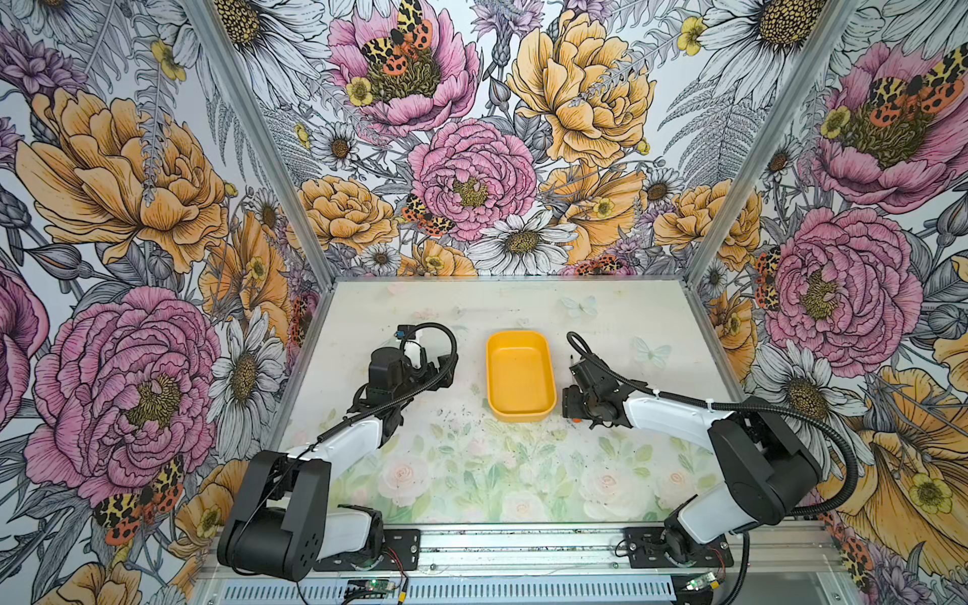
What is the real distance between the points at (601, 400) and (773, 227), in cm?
63.8
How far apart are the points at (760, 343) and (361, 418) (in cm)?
96.1
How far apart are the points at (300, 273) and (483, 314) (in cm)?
55.1
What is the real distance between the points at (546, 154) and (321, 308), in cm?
82.8
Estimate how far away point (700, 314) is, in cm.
120.8
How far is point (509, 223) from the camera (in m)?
1.118
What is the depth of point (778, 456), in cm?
47.7
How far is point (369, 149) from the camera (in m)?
0.950
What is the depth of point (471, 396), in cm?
97.6
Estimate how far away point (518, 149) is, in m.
0.958
